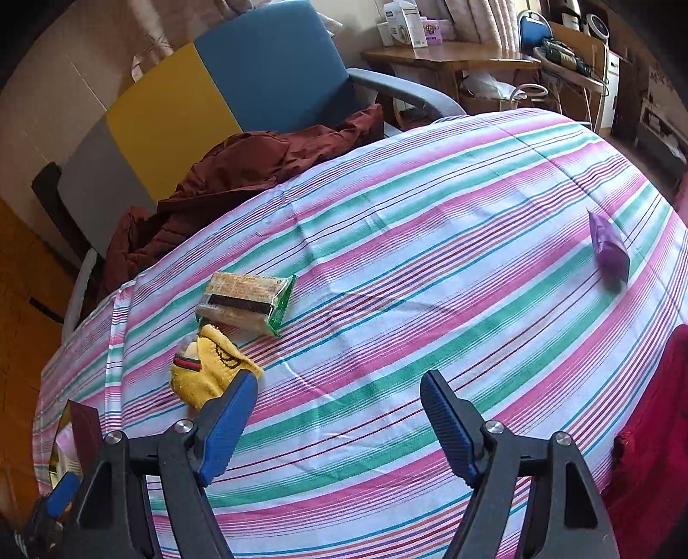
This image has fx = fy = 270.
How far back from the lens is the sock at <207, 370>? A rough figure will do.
18 centimetres

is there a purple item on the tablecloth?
Yes, there's a purple item on the right side of the tablecloth.

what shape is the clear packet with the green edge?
roughly rectangular

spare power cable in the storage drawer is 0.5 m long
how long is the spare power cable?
The spare power cable is 0.5 m long.

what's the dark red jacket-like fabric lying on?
the chair

